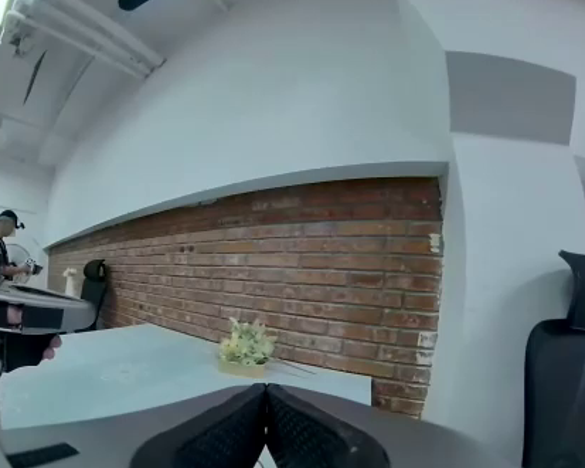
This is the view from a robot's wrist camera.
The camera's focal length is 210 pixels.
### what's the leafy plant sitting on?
the pale tabletop

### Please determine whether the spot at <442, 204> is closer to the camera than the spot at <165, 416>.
no

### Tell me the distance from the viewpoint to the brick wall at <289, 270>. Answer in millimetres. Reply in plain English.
Estimated at 792 millimeters.

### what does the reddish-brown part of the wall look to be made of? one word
brick

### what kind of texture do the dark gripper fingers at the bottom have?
a fine dotted or grid-like texture

